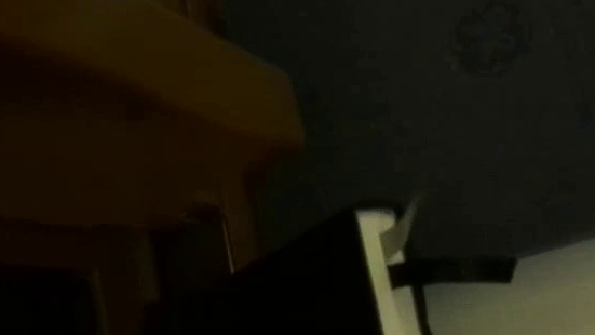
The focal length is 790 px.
How far off is point (262, 202) from whoever took this picture (inches)? A rough figure will do. -> around 12 inches
Depth to point (539, 37), please. In inches, please. A rough figure will do. -> around 10 inches
i need the depth for point (35, 94)
In inches, please. A rough figure will do. -> around 7 inches
Which would the camera see as farther away: point (471, 294) or point (137, 82)? -> point (471, 294)
What's the distance between point (184, 48) and point (58, 175) (inches)? A rough figure will do. -> around 2 inches
How far off is point (184, 48) from whoever took this picture (inches)? A rough figure will do. -> around 8 inches
What distance separates point (58, 175) from the camera (inches)? A rough figure will do. -> around 9 inches
